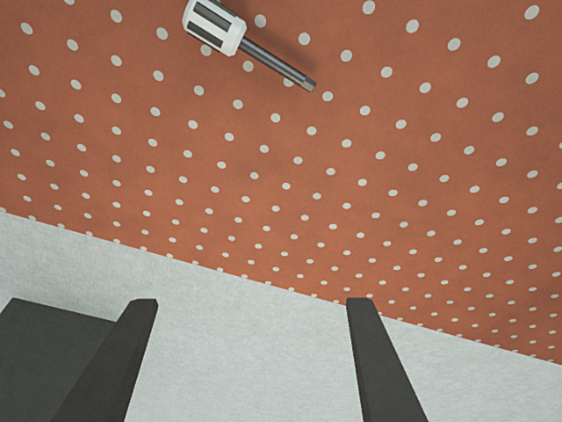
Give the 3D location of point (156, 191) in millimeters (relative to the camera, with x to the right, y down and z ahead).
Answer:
(-139, -22, 378)

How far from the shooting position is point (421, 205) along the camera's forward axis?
1.174 ft

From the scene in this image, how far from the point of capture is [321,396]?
2.47 m

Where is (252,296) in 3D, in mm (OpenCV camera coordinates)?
(-140, 419, 1650)

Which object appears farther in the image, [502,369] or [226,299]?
[502,369]

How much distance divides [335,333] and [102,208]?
1.65 metres

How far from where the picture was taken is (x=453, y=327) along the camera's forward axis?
20.30 inches

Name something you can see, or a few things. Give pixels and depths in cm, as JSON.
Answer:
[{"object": "screwdriver", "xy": [230, 37], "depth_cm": 23.6}]

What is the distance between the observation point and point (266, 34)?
0.845 feet

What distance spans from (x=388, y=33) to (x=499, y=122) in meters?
0.13

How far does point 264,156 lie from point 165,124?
0.10 metres

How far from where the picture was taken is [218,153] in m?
0.34

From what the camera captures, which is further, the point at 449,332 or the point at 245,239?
the point at 449,332

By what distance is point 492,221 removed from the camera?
36.4 cm

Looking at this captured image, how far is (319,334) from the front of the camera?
1847 millimetres

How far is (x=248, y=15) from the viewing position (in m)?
0.25

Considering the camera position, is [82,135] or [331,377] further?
[331,377]

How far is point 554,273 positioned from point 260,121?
0.40m
